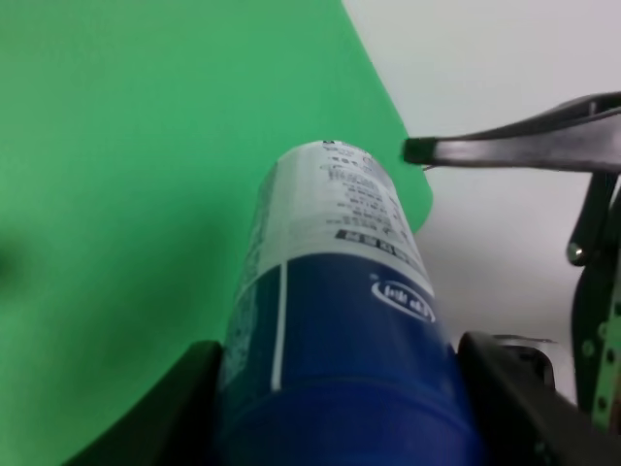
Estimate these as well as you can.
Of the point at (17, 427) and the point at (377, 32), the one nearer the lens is the point at (17, 427).
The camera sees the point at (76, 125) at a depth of 42.9 centimetres.
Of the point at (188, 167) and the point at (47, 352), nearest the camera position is the point at (47, 352).
